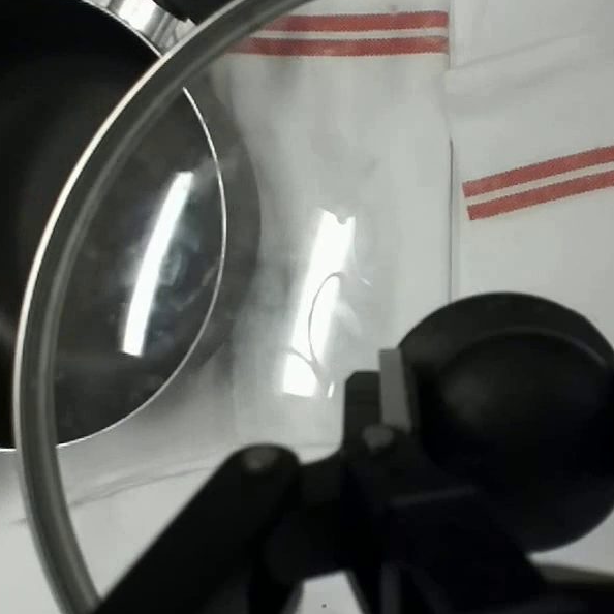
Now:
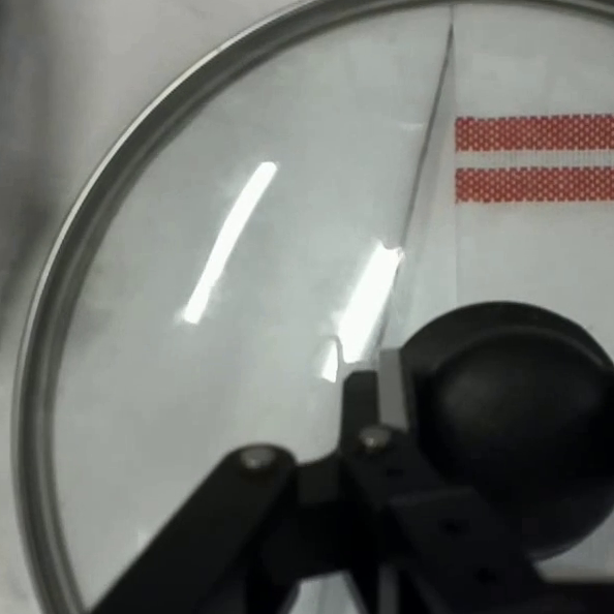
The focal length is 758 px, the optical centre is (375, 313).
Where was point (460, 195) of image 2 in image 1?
[475, 215]
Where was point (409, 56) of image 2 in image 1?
[438, 156]
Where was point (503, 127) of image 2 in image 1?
[488, 179]
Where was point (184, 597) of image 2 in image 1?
on the gripper
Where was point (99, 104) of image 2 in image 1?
[304, 212]
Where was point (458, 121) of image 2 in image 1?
[467, 181]
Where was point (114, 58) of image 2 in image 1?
[305, 189]
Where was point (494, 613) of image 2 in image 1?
on the gripper
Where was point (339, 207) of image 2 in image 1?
[422, 234]
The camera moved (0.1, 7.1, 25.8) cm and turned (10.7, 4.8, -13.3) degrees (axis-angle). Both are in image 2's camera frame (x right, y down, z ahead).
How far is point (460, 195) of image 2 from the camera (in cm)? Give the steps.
In image 1: (475, 215)
Lens distortion: small
Without the rotation = (475, 215) rotated by (-10.7, -4.8, 13.3) degrees = (414, 374)
Shift in y = 374 - 195 = 179 px
Pixels from centre = 374 - 313 = 61 px
Depth = (focal length * move down - pixels from centre * move ahead) / shift = (758 * 7.1 - 61 * 25.8) / 179 = (5381.8 - 1573.8) / 179 = 3808 / 179 = 21.3 cm
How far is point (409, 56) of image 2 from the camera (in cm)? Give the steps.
In image 1: (438, 156)
Lens distortion: small
Without the rotation = (438, 156) rotated by (-10.7, -4.8, 13.3) degrees = (392, 310)
Shift in y = 310 - 56 = 254 px
Pixels from centre = 310 - 313 = -3 px
Depth = (focal length * move down - pixels from centre * move ahead) / shift = (758 * 7.1 - (-3) * 25.8) / 254 = (5381.8 - (-77.4)) / 254 = 5459.2 / 254 = 21.5 cm
